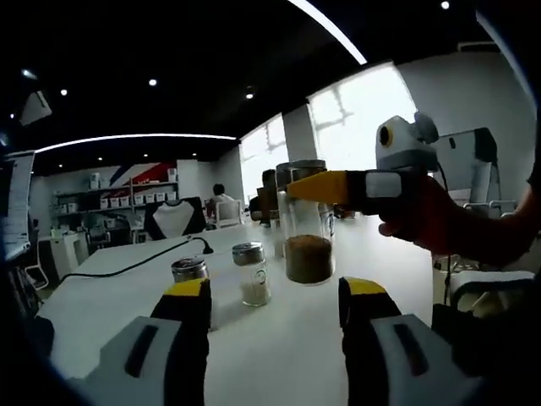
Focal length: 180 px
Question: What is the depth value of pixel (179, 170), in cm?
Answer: about 465.7 centimeters

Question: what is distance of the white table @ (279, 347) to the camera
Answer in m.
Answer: about 0.135 meters

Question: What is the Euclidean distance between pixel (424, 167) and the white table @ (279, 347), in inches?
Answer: about 9.3 inches

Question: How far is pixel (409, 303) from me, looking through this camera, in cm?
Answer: about 14.7 centimeters

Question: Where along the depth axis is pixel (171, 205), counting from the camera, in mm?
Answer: about 1128 millimeters

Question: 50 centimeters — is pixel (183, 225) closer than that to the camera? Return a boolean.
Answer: false

